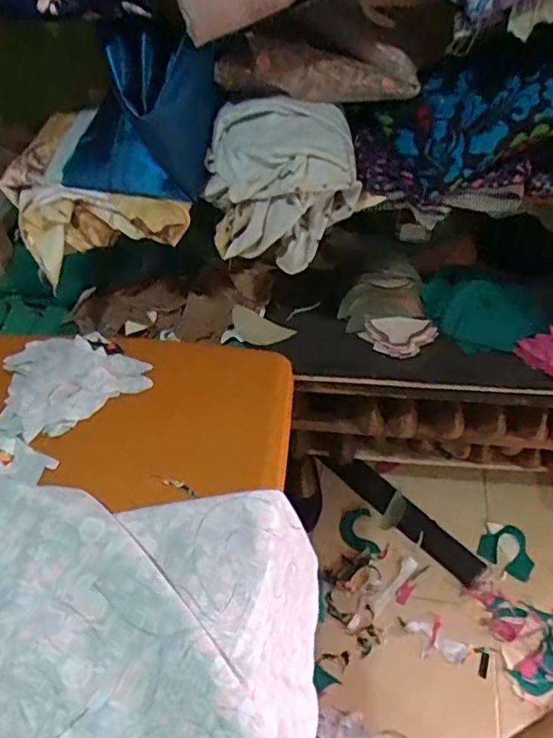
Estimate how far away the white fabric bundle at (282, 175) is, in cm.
76.8
